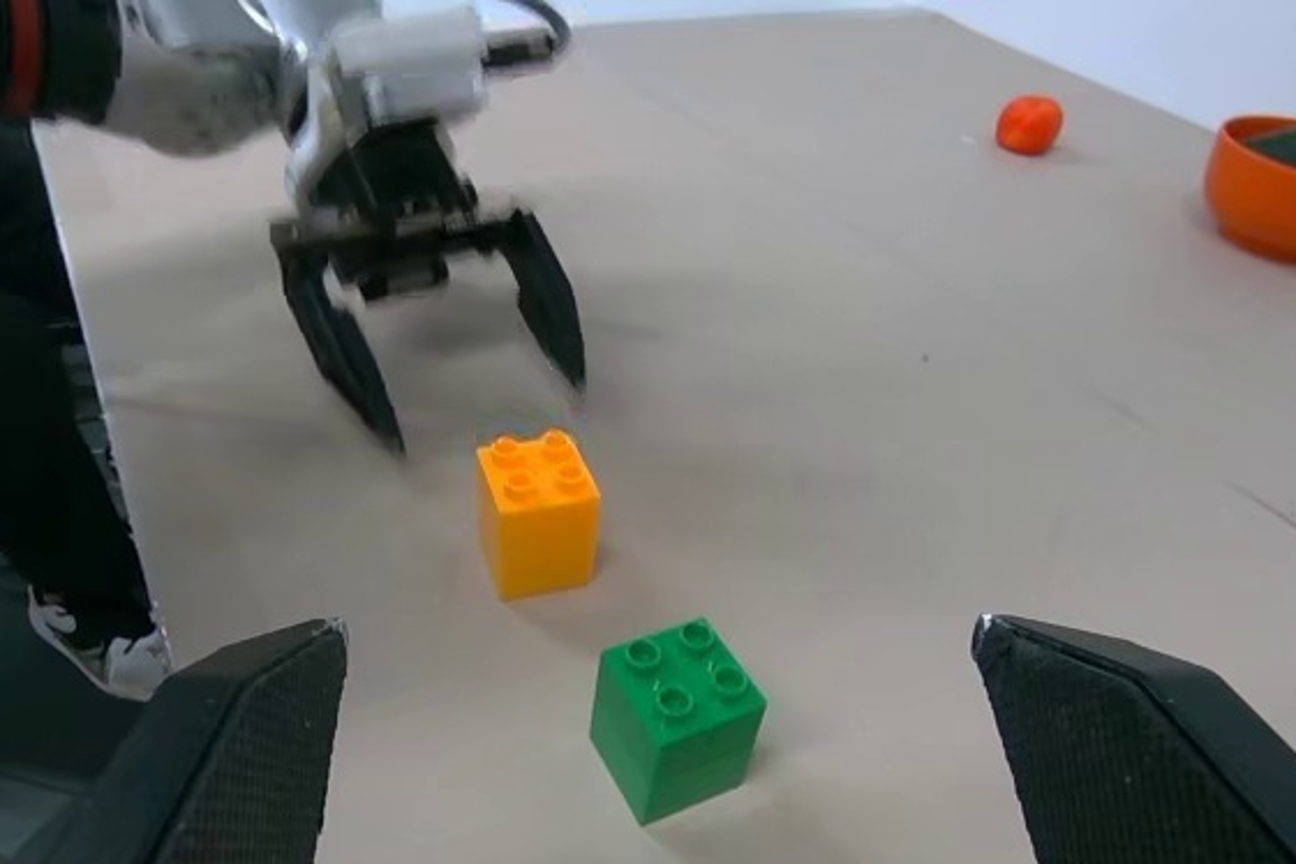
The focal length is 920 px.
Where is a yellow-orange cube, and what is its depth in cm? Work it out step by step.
Pixel: (537, 490)
Opposite edges: (530, 443), (550, 589)
Size in pixels = √((550 - 530)² + (589 - 443)²) = 147 px
True size ≈ 4.5 cm
Depth = focal length · true size / size in pixels = 920 · 4.5 / 147 = 28.2 cm
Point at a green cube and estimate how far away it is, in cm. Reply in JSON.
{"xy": [675, 710], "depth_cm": 21.2}
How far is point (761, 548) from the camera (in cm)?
30.2
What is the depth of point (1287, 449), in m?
0.37
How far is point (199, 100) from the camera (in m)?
0.33
